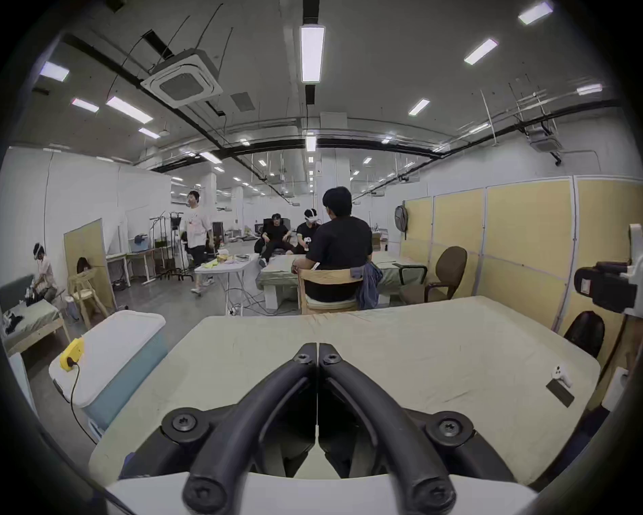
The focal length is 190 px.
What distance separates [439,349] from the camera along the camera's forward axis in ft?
2.201

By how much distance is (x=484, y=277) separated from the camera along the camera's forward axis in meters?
1.416

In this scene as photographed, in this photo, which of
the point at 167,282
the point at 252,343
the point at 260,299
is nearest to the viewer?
the point at 252,343

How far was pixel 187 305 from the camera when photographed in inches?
90.57

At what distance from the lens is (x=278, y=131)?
210.18 inches

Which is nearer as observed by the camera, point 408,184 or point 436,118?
point 408,184

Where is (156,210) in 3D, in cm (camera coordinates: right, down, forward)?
(-484.9, -139.6, 423.0)

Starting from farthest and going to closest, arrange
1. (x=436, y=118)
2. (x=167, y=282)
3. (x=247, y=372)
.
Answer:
(x=436, y=118), (x=167, y=282), (x=247, y=372)

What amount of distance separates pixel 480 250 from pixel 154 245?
621.5 cm

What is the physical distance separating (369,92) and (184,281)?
721.5 cm

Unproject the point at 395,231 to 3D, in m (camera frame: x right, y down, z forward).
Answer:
(1.456, -0.516, 3.623)

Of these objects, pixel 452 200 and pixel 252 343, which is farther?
pixel 452 200

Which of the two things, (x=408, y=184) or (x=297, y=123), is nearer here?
(x=408, y=184)

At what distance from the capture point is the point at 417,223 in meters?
2.793

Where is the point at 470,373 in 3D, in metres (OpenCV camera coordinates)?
(0.553, 0.429, 0.488)

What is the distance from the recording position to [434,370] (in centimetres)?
56.1

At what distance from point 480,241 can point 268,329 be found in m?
2.001

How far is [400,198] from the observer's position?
3.449 metres

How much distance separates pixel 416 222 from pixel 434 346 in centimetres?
255.5

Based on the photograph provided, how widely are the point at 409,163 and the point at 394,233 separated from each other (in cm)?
581.3

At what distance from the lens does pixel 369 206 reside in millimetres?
7181

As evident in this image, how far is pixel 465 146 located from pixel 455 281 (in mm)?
6015

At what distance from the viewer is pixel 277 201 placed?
7407mm
